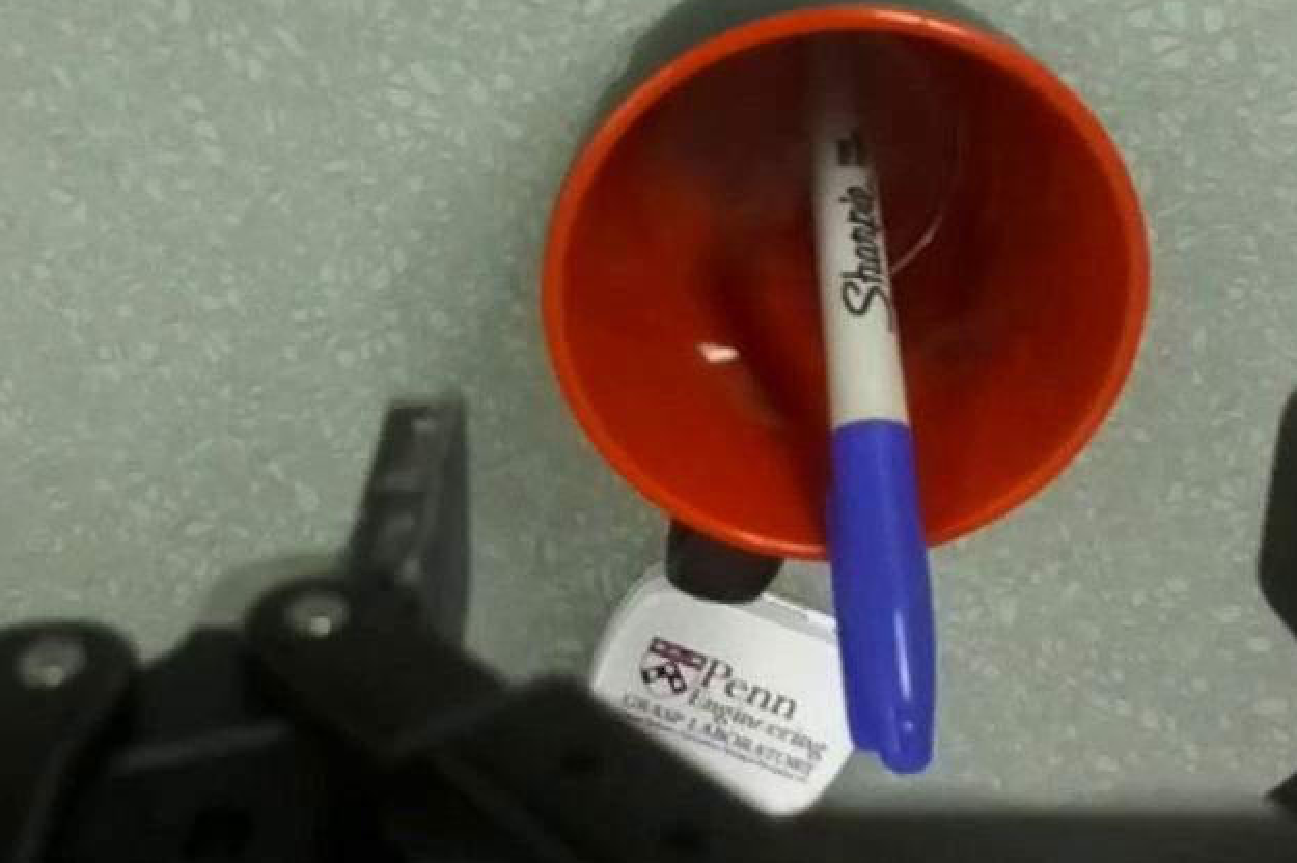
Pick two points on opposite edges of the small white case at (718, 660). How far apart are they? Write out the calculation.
Actual span ≈ 6.3 cm
Edge pixels: (625, 597), (851, 751)
Span in pixels = √((851 - 625)² + (751 - 597)²) = 273 px
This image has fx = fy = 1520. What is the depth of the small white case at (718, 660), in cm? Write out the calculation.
Depth = focal length × actual span / span in pixels = 1520 × 6.3 / 273 = 35.1 cm
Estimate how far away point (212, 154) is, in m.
0.315
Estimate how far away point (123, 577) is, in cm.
35.5
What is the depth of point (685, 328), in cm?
28.7
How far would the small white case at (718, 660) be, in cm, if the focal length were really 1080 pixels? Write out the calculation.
Depth = focal length × actual span / span in pixels = 1080 × 6.3 / 273 = 24.9 cm
